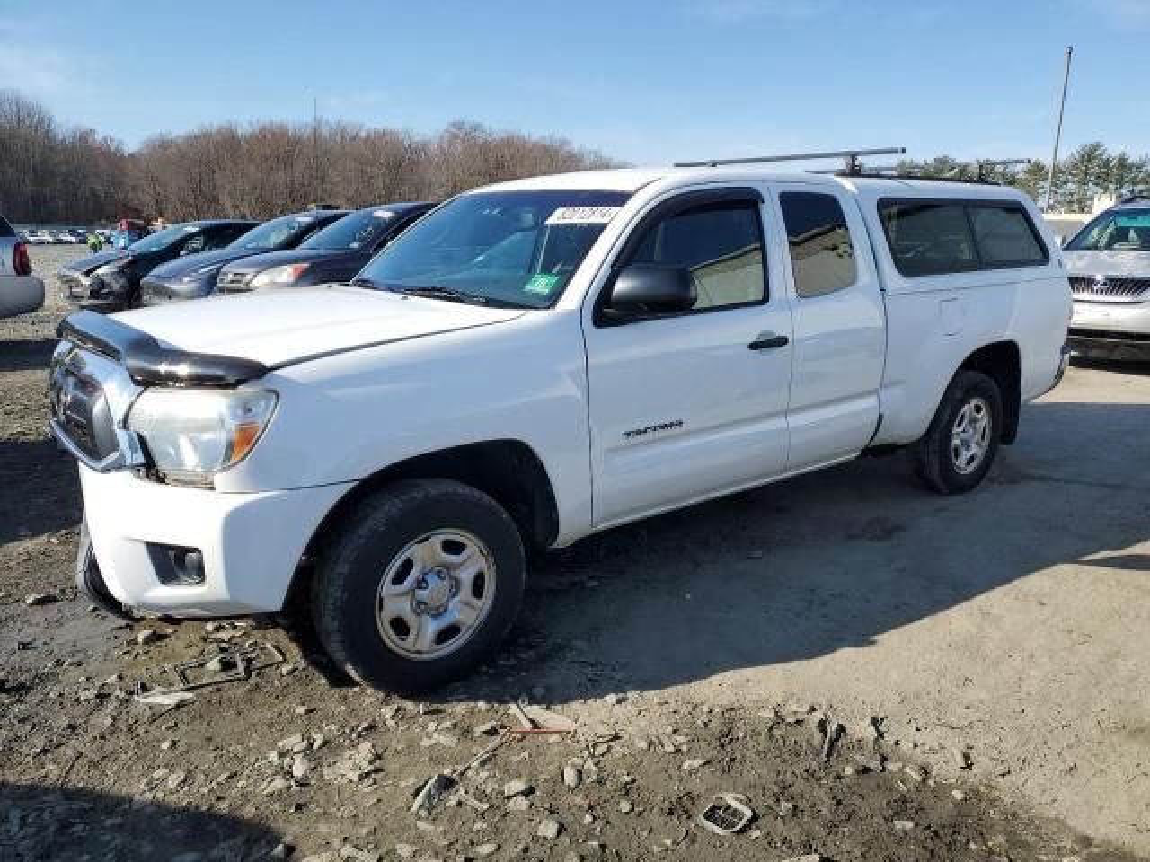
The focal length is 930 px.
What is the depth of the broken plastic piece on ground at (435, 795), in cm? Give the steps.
Edges: (450, 773), (412, 813)
True size ≈ 16.6 cm
Size in the image = √((450 − 412)² + (813 − 773)²) = 55 px
Depth = focal length × true size / size in the image = 930 × 16.6 / 55 = 280.7 cm
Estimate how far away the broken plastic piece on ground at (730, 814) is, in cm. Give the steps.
Edges: (698, 816), (755, 815)
True size ≈ 16.5 cm
Size in the image = √((755 − 698)² + (816 − 815)²) = 57 px
Depth = focal length × true size / size in the image = 930 × 16.5 / 57 = 269.2 cm
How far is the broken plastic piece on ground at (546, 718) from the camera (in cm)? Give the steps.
Edges: (514, 717), (575, 722)
True size ≈ 21.0 cm
Size in the image = √((575 − 514)² + (722 − 717)²) = 61 px
Depth = focal length × true size / size in the image = 930 × 21.0 / 61 = 320.2 cm
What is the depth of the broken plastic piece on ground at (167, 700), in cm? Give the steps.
Edges: (132, 698), (195, 698)
True size ≈ 22.5 cm
Size in the image = 195 − 132 = 63 px
Depth = focal length × true size / size in the image = 930 × 22.5 / 63 = 332.1 cm
